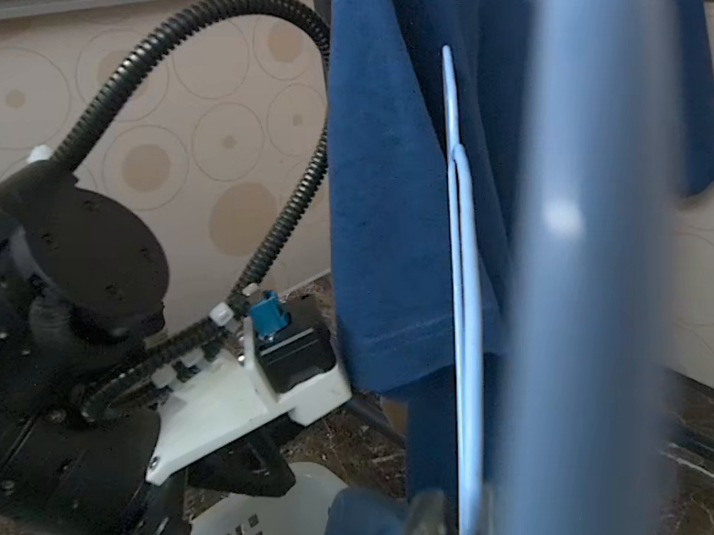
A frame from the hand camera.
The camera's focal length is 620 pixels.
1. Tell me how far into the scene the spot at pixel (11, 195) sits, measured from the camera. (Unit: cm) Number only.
24.0
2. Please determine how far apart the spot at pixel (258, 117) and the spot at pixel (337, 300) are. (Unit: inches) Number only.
26.1
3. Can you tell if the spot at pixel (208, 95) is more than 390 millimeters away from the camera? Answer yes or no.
yes
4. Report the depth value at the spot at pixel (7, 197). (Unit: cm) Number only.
23.8
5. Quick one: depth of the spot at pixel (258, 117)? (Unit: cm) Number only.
90.4
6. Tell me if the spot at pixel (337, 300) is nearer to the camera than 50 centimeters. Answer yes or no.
yes
